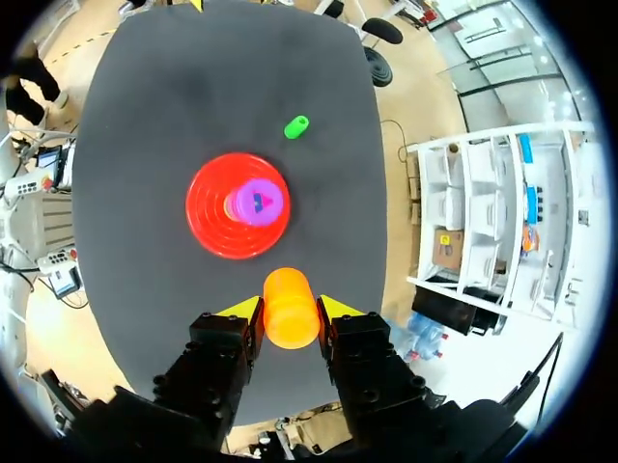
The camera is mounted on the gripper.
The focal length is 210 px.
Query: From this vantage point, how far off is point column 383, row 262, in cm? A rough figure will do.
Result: about 45 cm
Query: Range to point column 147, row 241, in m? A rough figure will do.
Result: about 0.27 m
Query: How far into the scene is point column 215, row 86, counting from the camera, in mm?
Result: about 288 mm
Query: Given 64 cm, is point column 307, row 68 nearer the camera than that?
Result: yep
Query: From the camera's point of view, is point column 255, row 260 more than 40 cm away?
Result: nope
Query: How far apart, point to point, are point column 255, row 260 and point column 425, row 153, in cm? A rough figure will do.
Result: about 157 cm
